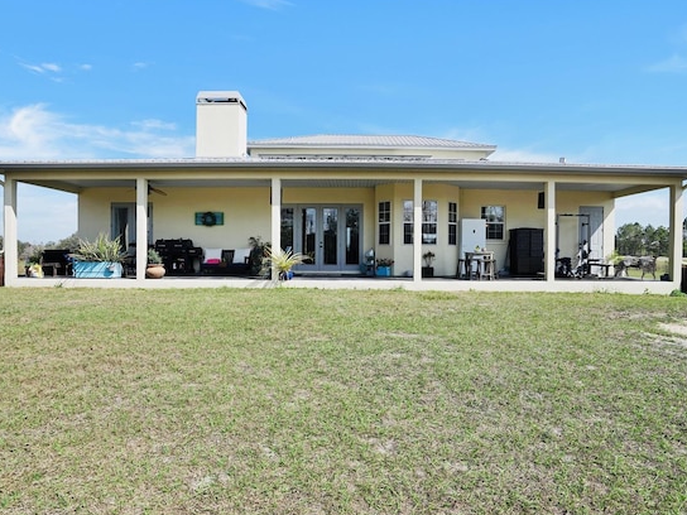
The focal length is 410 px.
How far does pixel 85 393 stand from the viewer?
3894 millimetres

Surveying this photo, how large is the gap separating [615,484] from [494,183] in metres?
10.1

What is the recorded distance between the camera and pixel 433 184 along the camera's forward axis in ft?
39.4

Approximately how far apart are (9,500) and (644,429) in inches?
171

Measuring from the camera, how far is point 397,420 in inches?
130

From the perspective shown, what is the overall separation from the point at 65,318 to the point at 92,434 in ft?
14.1

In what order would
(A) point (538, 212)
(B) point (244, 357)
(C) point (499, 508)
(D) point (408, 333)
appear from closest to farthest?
1. (C) point (499, 508)
2. (B) point (244, 357)
3. (D) point (408, 333)
4. (A) point (538, 212)

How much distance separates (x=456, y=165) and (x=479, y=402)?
23.5 feet

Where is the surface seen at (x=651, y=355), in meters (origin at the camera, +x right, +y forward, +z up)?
(3.79, 4.92, -1.20)

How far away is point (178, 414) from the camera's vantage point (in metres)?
3.45

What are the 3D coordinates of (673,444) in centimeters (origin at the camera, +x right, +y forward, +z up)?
(243, 294, -138)

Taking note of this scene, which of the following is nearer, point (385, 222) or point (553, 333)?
point (553, 333)

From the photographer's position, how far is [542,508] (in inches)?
91.4

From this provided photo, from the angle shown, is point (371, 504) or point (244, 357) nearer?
point (371, 504)

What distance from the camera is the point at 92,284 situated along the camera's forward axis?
10.6 m

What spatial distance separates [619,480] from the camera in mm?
2557

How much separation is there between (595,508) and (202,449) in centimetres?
252

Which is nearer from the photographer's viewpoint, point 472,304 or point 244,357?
point 244,357

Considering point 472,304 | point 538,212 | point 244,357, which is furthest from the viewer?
point 538,212

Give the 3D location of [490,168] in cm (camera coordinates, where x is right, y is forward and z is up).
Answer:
(362, 991, 219)

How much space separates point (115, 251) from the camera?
36.2 feet

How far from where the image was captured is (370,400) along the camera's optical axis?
3668 mm

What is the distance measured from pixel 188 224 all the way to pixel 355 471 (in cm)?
1207
